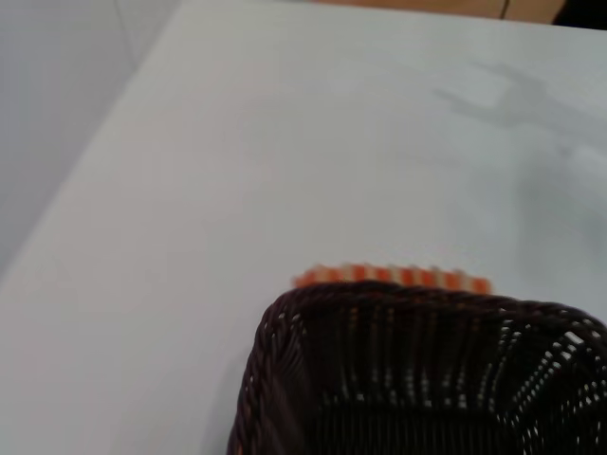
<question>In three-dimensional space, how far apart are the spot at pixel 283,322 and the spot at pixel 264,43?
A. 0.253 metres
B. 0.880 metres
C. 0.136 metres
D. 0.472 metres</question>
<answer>D.</answer>
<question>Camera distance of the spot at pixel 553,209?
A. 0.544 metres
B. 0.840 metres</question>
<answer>A.</answer>
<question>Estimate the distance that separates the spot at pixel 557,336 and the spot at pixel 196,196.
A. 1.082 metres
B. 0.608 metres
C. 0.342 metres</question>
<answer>C.</answer>
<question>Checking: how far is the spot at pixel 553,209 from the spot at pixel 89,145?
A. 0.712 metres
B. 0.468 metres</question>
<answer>B.</answer>
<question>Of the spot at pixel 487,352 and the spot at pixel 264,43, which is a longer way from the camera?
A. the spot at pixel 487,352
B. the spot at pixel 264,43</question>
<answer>B.</answer>
